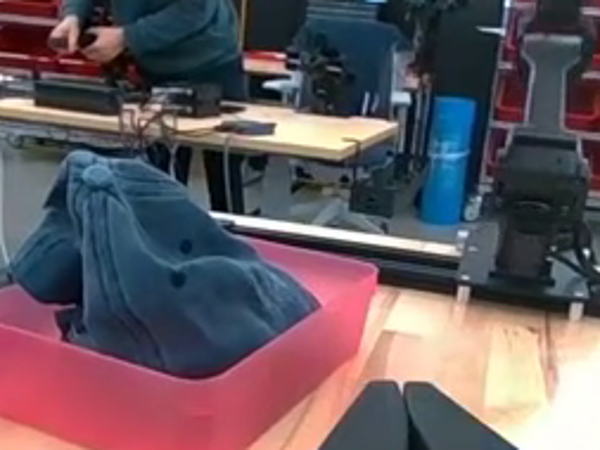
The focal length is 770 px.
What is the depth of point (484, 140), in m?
4.668
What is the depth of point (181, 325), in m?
0.444
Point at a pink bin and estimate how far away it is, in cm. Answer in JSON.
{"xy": [171, 425], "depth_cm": 42.3}
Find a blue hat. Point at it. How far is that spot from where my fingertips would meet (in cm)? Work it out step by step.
Where the fingertips would meet: at (405, 423), depth ≈ 11.0 cm
Blue hat: at (176, 292), depth ≈ 44.0 cm
Ahead = object depth - fingertip depth = 44.0 - 11.0 = 33.0 cm
Right of the fingertips ≈ -10.0 cm
Down from the fingertips ≈ -1.7 cm
Straight-line distance = √(ahead² + right² + down²) = √(33.0² + (-10.0)² + (-1.7)²) = 34.5 cm
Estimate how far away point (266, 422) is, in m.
0.493
